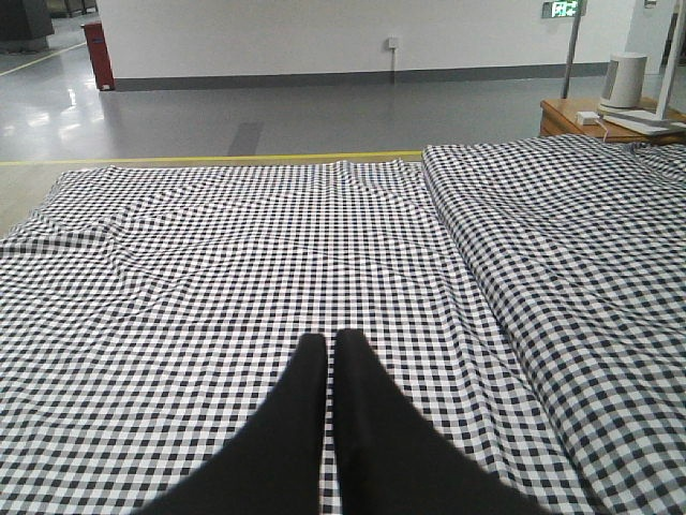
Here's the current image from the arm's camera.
what is distance of point 270,177 to the camera
[centimeters]
Around 145.8 cm.

what is distance of point 359,259 to the camera
[centimeters]
Around 104.7 cm.

what is distance of point 185,407 to the camera
[centimeters]
Around 71.3 cm.

what is distance of point 248,177 to the camera
[centimeters]
Around 146.3 cm.

what is distance of point 646,321 to the camera
[centimeters]
Around 72.4 cm.

what is distance of point 120,174 to the camera
[centimeters]
Around 150.9 cm.

